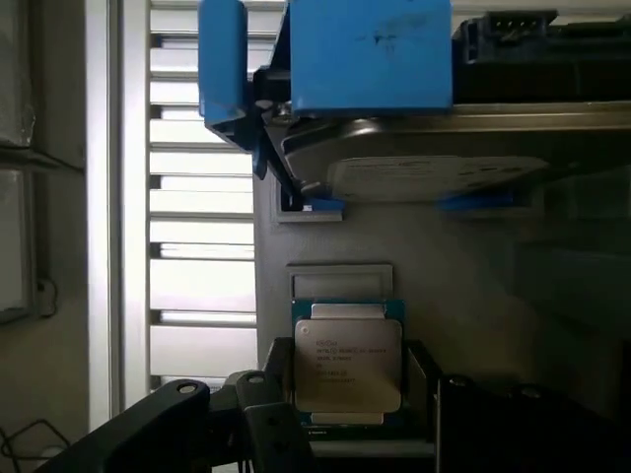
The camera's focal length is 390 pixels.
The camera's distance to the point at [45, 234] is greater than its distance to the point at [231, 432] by 37.4 in.
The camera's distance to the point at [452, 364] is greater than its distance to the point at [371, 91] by 6.2 in.
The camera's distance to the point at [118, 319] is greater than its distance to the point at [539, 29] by 6.5 in.
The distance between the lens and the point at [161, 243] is 9.0 in.
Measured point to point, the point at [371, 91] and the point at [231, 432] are 3.4 in apart.
